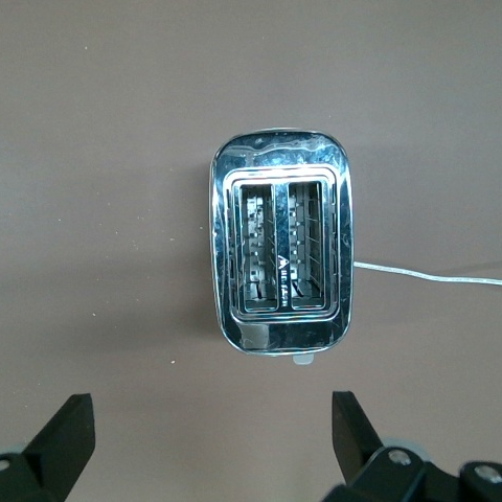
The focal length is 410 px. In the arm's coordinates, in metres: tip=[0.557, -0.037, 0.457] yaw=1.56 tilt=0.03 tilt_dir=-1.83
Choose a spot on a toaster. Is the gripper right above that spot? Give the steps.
Toaster: pixel (281, 254)
Where the gripper would land: (236, 279)
Offset right in the picture: about 0.050 m
Offset up in the picture: about 0.028 m
Picture right, in the arm's axes = (cos(yaw), sin(yaw)) = (cos(1.56), sin(1.56)) = (0.011, 1.000)
Picture up, in the arm's axes = (-sin(yaw), cos(yaw)) = (-1.000, 0.011)
Move = offset right * picture right + offset up * picture up = 0.050 * (0.011, 1.000) + 0.028 * (-1.000, 0.011) = (-0.027, 0.050) m
Goal = tip + move = (0.557, -0.037) + (-0.027, 0.050) = (0.530, 0.013) m
Length of the move = sqrt((-0.027)^2 + 0.050^2) = 0.057 m
Lined up (within 0.02 m)? 0.057 >= 0.02, so no
